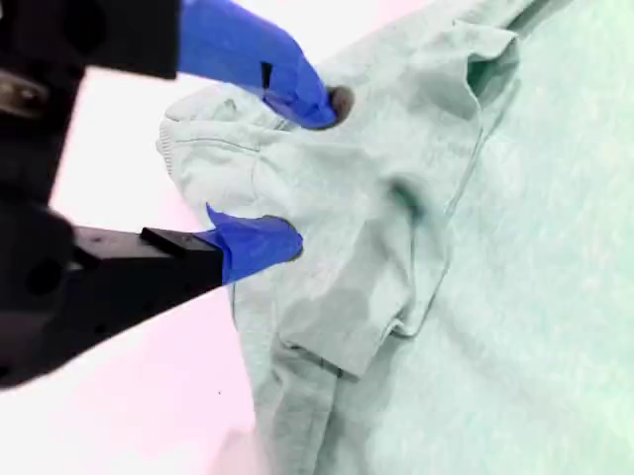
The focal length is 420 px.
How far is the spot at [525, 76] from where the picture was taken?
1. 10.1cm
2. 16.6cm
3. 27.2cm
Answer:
2
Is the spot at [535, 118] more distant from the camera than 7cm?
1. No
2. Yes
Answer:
2
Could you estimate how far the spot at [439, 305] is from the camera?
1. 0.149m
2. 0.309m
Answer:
1
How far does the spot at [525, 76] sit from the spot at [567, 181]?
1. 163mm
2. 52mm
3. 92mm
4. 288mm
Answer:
2
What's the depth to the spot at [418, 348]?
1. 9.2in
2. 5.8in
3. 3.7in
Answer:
2
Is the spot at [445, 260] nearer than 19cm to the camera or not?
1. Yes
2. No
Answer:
1
